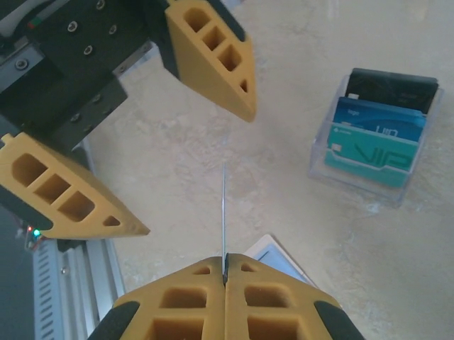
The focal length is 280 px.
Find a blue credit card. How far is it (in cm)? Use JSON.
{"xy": [404, 123], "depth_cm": 29.2}
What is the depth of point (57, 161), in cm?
11.1
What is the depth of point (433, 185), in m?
0.30
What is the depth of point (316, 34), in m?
0.50
